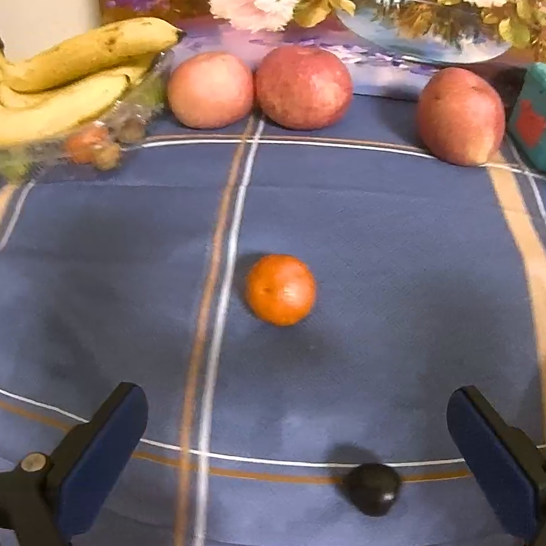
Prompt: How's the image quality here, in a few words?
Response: Fairly clear, slightly soft

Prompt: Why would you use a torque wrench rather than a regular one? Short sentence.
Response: It lets you tighten a bolt to a specific torque so it isn't too loose or too tight.

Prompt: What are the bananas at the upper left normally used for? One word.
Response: Eating

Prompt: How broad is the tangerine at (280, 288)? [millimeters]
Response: It measures about 36 millimeters.

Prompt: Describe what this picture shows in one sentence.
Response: An open gripper is over a blue cloth with white and orange stripes, with a small orange fruit and a dark round object on it and more fruit and flowers along the back.

